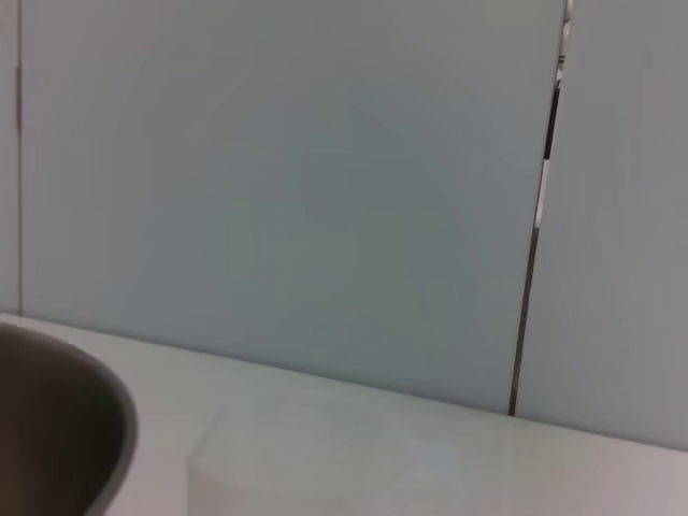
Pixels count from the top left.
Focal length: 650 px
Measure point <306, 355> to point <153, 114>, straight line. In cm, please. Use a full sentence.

The actual distance between point <306, 355> and point <153, 114> is close to 20.7 cm.

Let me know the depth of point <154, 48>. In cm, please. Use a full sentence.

From the viewpoint of this photo, point <154, 48> is 46.8 cm away.

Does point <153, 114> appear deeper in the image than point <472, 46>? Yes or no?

Yes.

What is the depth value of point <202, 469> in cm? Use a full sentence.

Measured from the camera, point <202, 469> is 32.8 cm away.

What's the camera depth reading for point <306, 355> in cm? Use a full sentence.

Measured from the camera, point <306, 355> is 46.5 cm away.

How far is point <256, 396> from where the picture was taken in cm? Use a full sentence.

As far as I can tell, point <256, 396> is 42.6 cm from the camera.

